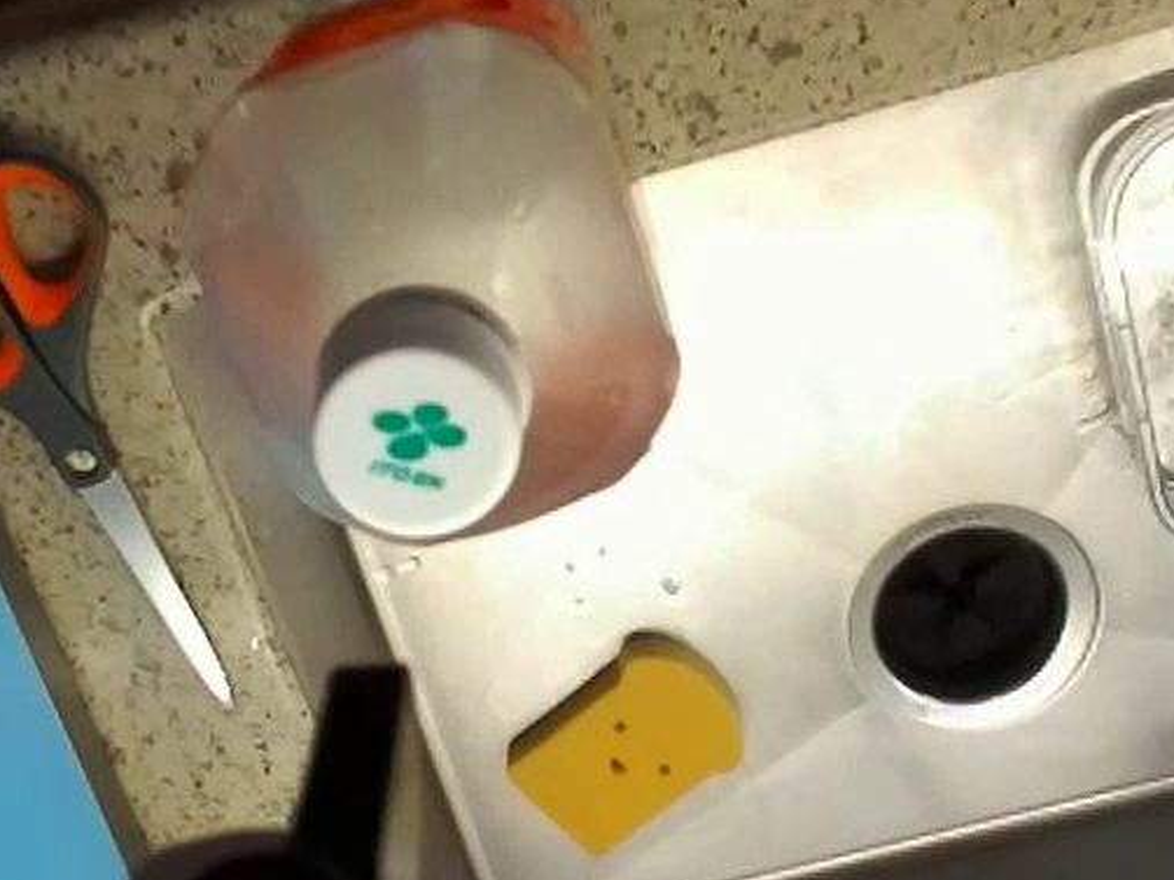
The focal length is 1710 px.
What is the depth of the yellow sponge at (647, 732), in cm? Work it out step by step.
True size ≈ 10.3 cm
Opposite edges: (552, 816), (718, 672)
Size in the image = √((718 - 552)² + (816 - 672)²) = 220 px
Depth = focal length · true size / size in the image = 1710 · 10.3 / 220 = 80.1 cm
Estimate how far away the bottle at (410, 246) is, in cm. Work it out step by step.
True size ≈ 7.2 cm
Opposite edges: (216, 318), (626, 168)
Size in the image = √((626 - 216)² + (318 - 168)²) = 437 px
Depth = focal length · true size / size in the image = 1710 · 7.2 / 437 = 28.2 cm
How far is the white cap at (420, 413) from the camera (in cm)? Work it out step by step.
True size ≈ 3.5 cm
Opposite edges: (397, 538), (443, 298)
Size in the image = √((443 - 397)² + (538 - 298)²) = 244 px
Depth = focal length · true size / size in the image = 1710 · 3.5 / 244 = 24.5 cm
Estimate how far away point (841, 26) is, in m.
0.512
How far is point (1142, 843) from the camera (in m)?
0.787
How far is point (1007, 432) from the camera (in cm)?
73.6
